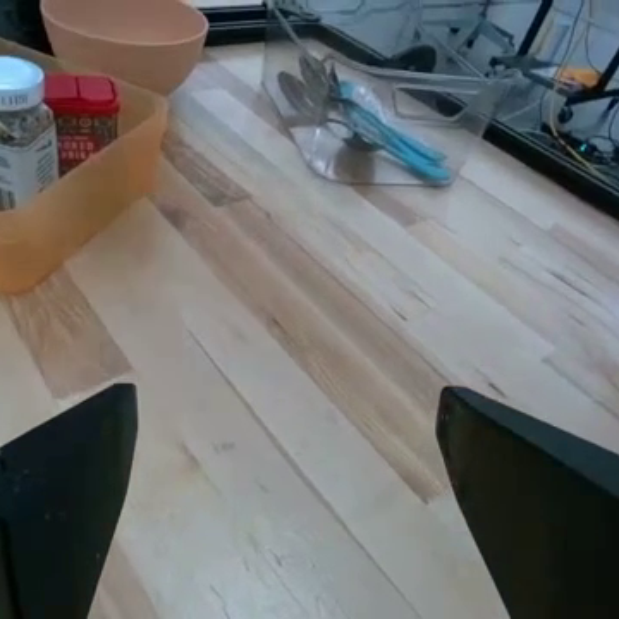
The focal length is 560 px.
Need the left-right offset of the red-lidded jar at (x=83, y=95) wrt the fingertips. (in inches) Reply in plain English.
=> Relative to the jaws, the side-to-side position of the red-lidded jar at (x=83, y=95) is 4.4 inches to the left.
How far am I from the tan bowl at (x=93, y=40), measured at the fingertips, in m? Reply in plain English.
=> From the end effector fingertips to the tan bowl at (x=93, y=40) it is 0.434 metres.
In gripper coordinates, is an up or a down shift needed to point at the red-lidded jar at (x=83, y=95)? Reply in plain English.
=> For pointing at the red-lidded jar at (x=83, y=95), the required vertical shift in the end effector's frame is up.
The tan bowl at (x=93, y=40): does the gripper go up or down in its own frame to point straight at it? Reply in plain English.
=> In the gripper's own frame, the vertical direction toward the tan bowl at (x=93, y=40) is up.
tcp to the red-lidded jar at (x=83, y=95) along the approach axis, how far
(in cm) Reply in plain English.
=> The approach-axis offset between the TCP and the red-lidded jar at (x=83, y=95) is 29.0 centimetres.
